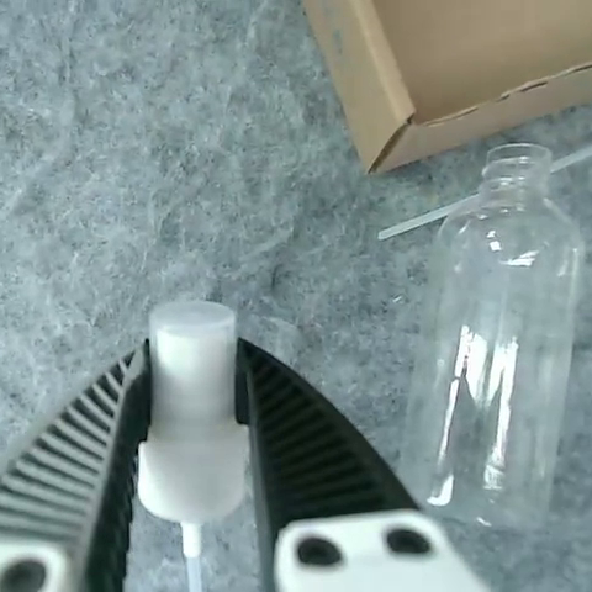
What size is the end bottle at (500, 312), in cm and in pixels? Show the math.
True size ~ 12.7 cm
Endpoints: (467, 521), (527, 144)
Size in pixels = sqrt((527 - 467)**2 + (521 - 144)**2) = 382 px
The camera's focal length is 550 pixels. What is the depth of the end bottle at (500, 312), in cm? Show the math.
Depth = focal length * true size / size in pixels = 550 * 12.7 / 382 = 18.3 cm
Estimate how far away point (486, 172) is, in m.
0.189
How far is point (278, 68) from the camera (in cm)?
19.6
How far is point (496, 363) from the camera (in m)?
0.184
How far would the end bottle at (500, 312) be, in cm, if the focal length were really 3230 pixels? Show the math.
Depth = focal length * true size / size in pixels = 3230 * 12.7 / 382 = 107.4 cm
